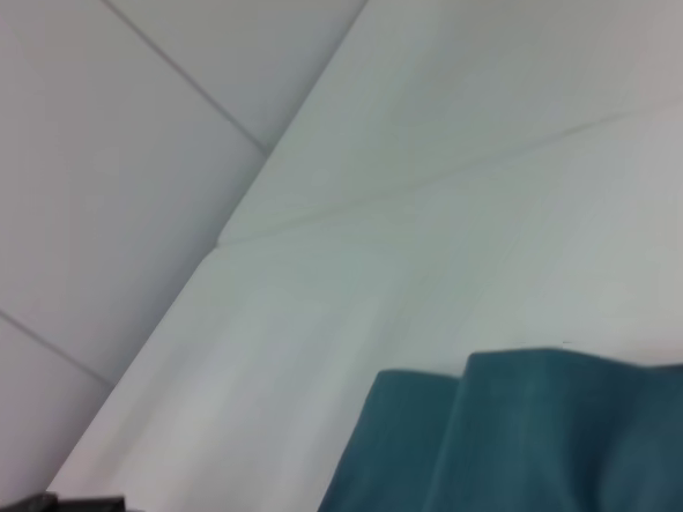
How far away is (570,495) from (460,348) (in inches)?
5.69

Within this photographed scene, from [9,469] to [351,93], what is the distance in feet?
2.047

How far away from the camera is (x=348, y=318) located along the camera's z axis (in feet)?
1.794

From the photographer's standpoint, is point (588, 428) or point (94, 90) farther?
point (94, 90)

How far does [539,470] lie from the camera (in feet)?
1.004

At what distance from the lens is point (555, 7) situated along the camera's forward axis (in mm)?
630

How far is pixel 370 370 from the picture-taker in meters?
0.480

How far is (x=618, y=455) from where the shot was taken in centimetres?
28.0

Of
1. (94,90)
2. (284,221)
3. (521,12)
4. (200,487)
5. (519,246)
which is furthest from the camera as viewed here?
(94,90)

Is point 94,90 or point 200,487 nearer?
point 200,487

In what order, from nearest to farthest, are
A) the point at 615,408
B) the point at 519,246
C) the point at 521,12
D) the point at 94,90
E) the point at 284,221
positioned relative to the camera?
the point at 615,408
the point at 519,246
the point at 521,12
the point at 284,221
the point at 94,90

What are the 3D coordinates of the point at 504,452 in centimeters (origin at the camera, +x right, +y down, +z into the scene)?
(7.6, 9.1, 32.6)

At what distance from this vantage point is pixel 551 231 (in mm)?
432

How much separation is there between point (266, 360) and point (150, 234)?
40.7 cm

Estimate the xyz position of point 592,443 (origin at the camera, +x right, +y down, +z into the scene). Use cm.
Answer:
(10.4, 7.8, 29.3)

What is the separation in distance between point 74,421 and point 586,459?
749 mm

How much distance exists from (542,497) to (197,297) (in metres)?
0.615

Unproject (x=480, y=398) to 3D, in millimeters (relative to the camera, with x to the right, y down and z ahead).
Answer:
(71, 72, 357)

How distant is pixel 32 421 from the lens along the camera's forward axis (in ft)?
2.829

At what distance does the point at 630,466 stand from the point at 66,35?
2.774 ft

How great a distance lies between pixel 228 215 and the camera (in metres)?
1.004

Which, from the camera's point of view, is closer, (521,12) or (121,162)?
(521,12)

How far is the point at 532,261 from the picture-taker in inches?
16.81
